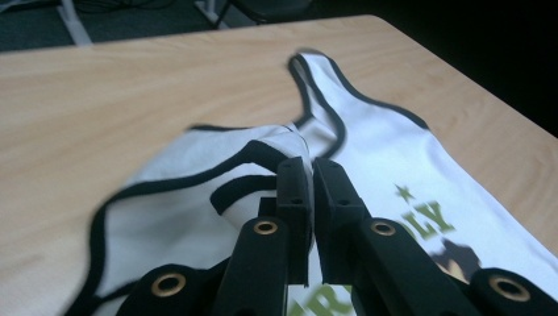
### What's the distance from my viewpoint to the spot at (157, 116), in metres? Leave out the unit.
0.240

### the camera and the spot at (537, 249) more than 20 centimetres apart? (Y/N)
Y

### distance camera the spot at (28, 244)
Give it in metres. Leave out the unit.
0.157

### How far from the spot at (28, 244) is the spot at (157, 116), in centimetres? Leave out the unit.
12.3

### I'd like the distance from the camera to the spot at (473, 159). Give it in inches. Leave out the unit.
12.5

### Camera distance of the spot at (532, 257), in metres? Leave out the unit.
0.240

